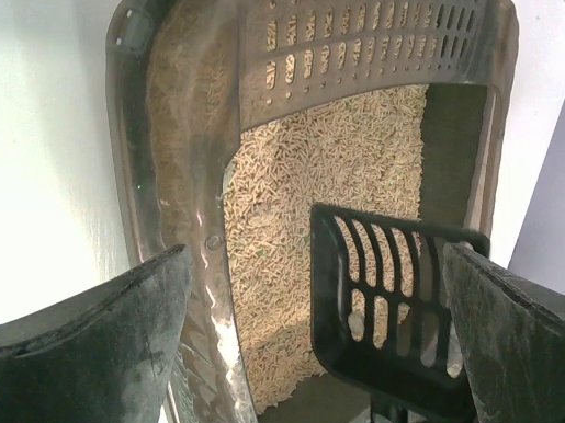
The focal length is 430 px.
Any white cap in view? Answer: nope
